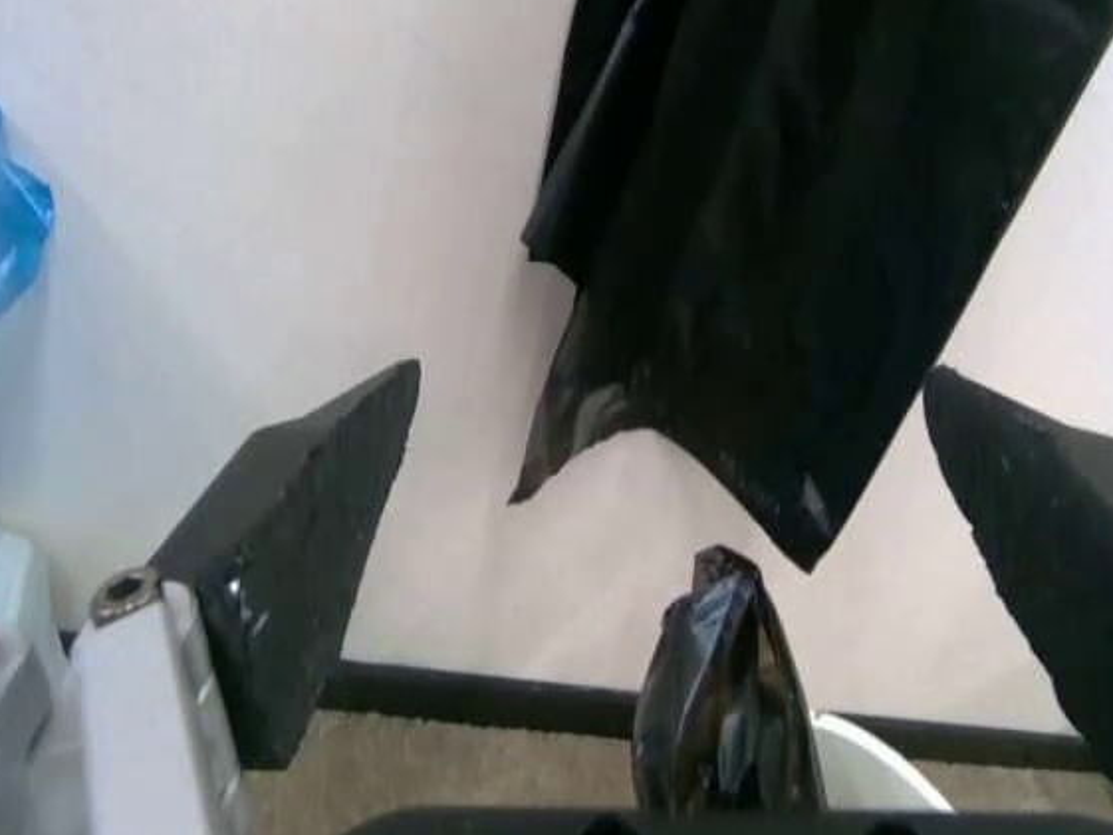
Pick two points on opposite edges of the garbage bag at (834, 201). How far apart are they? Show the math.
Actual size: about 28.5 cm
Edges: (551, 136), (996, 239)
Apparent size = sqrt((996 - 551)^2 + (239 - 136)^2) = 457 px
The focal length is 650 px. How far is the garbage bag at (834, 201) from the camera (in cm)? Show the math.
Depth = focal length * actual size / apparent size = 650 * 28.5 / 457 = 40.5 cm
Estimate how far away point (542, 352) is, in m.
0.50
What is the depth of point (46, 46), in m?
0.36
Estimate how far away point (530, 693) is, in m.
0.67
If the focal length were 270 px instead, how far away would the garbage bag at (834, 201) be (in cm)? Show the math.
Depth = focal length * actual size / apparent size = 270 * 28.5 / 457 = 16.8 cm
